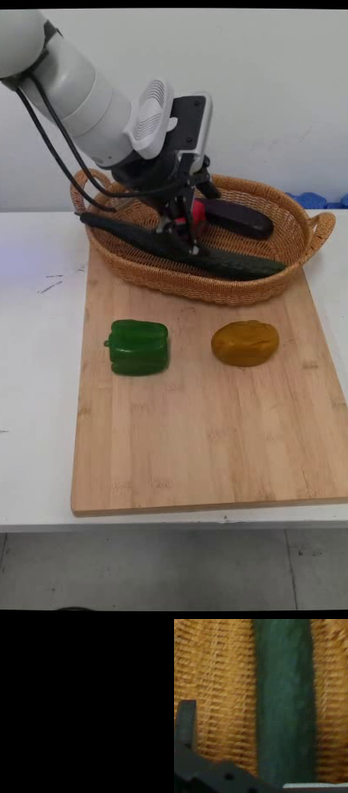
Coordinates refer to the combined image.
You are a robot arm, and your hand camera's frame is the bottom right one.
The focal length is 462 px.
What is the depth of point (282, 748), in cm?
26.8
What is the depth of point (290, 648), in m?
0.281
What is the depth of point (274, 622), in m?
0.287
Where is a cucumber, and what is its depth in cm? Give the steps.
Pixel: (283, 668)
Edge pixels: (256, 664), (313, 662)
Size in pixels = sqrt((313 - 256)^2 + (664 - 662)^2) = 57 px
Real size ≈ 3.5 cm
Distance = focal length * real size / size in pixels = 462 * 3.5 / 57 = 28.4 cm
